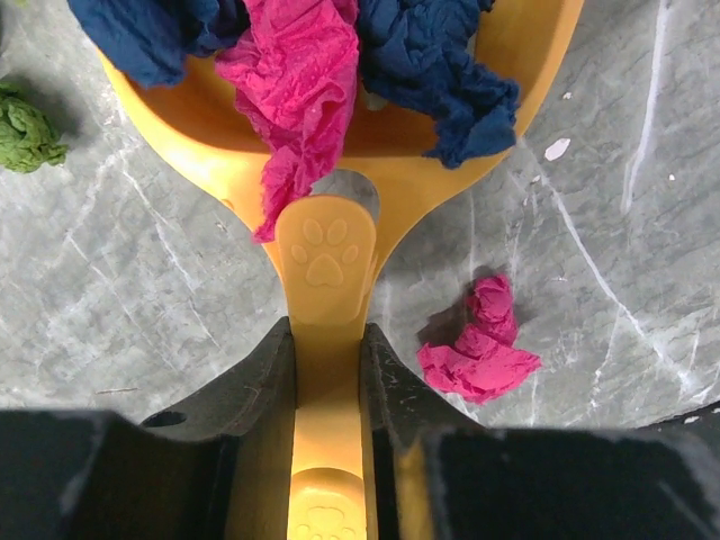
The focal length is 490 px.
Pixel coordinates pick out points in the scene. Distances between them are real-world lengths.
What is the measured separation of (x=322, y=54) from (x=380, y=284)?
0.090 meters

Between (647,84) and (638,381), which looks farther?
(638,381)

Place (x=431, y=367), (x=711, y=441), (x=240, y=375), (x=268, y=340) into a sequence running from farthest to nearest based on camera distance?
1. (x=711, y=441)
2. (x=431, y=367)
3. (x=268, y=340)
4. (x=240, y=375)

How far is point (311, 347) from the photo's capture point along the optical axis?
0.420ft

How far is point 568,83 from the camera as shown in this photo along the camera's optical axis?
0.447 feet

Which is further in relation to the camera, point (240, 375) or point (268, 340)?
point (268, 340)

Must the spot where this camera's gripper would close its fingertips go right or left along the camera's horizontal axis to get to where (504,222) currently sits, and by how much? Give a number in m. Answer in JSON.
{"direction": "right", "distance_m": 0.055}

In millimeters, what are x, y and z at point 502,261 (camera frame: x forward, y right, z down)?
(166, 48, -3)

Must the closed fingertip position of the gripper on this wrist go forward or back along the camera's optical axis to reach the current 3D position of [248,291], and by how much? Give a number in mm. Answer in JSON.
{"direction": "forward", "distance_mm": 23}

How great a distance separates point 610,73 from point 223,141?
0.350 feet

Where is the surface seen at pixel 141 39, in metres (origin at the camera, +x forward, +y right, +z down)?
(0.093, -0.042, -0.044)

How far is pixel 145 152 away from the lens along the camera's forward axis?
0.481 feet

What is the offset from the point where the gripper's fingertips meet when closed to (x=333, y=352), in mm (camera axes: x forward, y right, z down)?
(-20, 1, 4)

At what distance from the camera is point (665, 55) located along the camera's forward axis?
0.435 feet

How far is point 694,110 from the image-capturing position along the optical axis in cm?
14.0

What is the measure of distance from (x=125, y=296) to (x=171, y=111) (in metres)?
0.088

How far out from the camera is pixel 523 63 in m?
0.112

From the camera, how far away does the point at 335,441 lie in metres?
0.141

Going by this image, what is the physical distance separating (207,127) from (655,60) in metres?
0.121

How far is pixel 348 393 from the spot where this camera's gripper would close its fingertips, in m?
0.022

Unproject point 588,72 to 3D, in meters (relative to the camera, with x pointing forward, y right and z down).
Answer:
(0.135, 0.063, -0.055)

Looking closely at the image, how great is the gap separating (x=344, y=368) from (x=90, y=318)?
0.355 ft

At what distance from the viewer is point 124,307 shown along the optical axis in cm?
17.6

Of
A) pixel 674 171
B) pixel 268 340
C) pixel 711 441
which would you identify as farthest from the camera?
pixel 711 441

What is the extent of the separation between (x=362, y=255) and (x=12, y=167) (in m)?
0.099

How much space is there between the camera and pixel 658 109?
140mm
